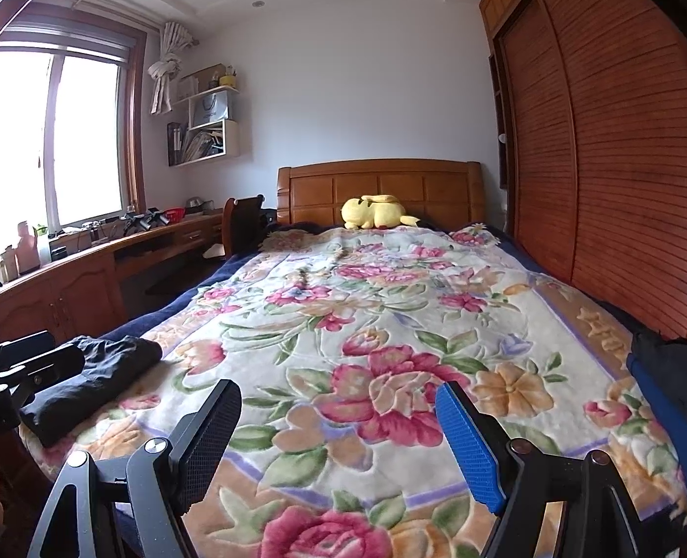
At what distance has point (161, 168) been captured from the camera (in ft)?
6.239

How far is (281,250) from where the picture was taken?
165.4 centimetres

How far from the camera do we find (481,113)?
5.594 feet

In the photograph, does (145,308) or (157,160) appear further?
(157,160)

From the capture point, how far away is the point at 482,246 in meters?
1.481

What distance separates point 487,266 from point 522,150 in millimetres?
762

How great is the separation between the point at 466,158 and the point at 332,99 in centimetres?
99.0

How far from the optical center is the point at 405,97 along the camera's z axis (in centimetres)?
178.7

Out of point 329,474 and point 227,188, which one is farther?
point 227,188

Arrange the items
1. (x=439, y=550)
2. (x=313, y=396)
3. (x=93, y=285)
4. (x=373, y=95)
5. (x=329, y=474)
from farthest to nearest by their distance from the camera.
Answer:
(x=373, y=95) > (x=93, y=285) > (x=313, y=396) > (x=329, y=474) > (x=439, y=550)

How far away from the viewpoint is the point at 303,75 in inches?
72.92

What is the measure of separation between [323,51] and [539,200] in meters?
1.749

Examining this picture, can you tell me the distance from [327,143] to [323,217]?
538 millimetres

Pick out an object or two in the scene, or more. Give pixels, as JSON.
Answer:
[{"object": "long wooden desk", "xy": [71, 275]}, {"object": "blue band", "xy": [680, 422]}, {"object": "blanket", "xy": [390, 314]}]

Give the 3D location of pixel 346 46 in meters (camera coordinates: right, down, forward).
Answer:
(0.027, -1.676, 1.737)

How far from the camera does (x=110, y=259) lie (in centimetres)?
114.3

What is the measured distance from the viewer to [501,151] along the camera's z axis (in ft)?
5.523

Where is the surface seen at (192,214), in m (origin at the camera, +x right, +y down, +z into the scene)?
(-1.115, -0.497, 2.064)
